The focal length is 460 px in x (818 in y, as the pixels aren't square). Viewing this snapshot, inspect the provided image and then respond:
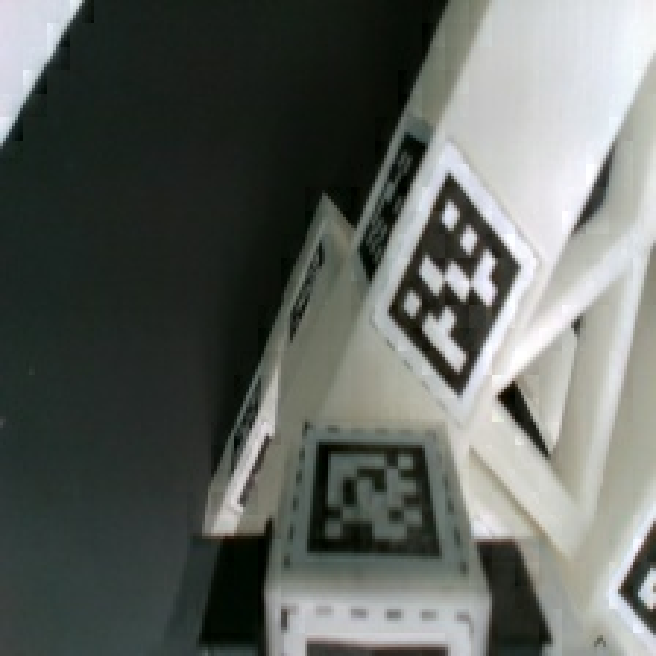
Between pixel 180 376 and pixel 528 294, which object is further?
pixel 180 376

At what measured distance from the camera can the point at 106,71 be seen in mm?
177

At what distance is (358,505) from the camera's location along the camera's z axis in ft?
0.243

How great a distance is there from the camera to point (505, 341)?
0.322ft

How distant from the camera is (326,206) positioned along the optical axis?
183 mm

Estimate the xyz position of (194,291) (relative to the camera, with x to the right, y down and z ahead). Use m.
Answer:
(-0.058, -0.007, 0.195)

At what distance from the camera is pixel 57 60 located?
0.175 metres

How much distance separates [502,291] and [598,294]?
0.027 meters

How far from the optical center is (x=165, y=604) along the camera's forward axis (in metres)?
0.221

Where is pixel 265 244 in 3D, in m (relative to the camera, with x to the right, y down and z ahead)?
(-0.028, -0.018, 0.194)

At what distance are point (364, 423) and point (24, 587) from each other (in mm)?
196

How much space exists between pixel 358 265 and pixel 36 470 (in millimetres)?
171

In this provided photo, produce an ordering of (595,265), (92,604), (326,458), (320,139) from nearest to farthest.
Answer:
1. (326,458)
2. (595,265)
3. (320,139)
4. (92,604)

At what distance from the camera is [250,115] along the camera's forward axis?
18.4 centimetres

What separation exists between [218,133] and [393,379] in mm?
115

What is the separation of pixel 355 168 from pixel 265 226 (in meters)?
0.040

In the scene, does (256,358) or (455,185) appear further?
(256,358)

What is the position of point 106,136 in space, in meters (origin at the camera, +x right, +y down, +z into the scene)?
(-0.088, -0.041, 0.182)

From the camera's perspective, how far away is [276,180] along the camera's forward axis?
18.9cm

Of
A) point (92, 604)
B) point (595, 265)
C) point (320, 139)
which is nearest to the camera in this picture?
point (595, 265)

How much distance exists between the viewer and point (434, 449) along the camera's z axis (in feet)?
0.276

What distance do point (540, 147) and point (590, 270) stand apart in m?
0.023

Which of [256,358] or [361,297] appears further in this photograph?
[256,358]
